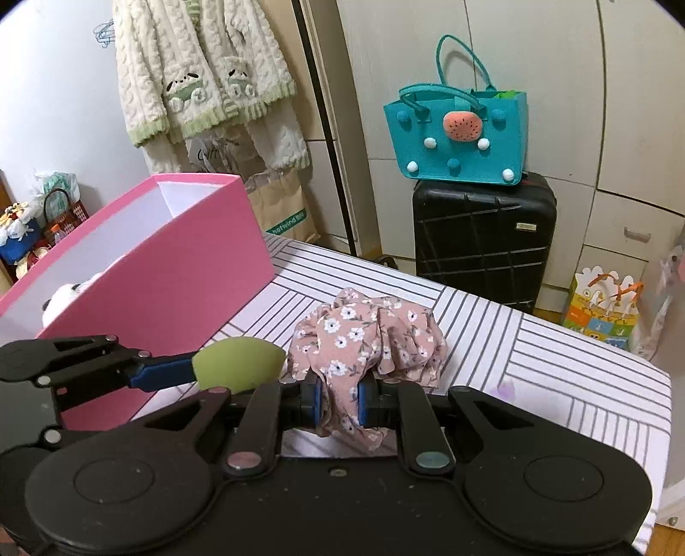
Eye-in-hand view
**Question:** What's the camera depth reading for the floral scrunchie at (367, 337), in cm? Format: JSON
**Answer:** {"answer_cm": 11.6}

**Question:** What's the camera depth reading for the spot at pixel (598, 347), in cm? Format: JSON
**Answer:** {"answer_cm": 18.2}

**Question:** What's the camera depth reading for the pink box at (180, 273), in cm? Format: JSON
**Answer:** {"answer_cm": 22.2}

**Question:** What's the camera depth reading for the spot at pixel (92, 384), in cm? Format: JSON
**Answer:** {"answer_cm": 12.2}

**Question:** What's the camera depth reading for the spot at pixel (503, 224), in cm? Format: JSON
**Answer:** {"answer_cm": 63.0}

**Question:** What's the camera depth reading for the spot at pixel (237, 185), in cm? Format: JSON
**Answer:** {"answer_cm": 24.0}

**Question:** Checking: how far is the spot at pixel (446, 51) from my camera right now, in cm? Format: JSON
**Answer:** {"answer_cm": 58.7}

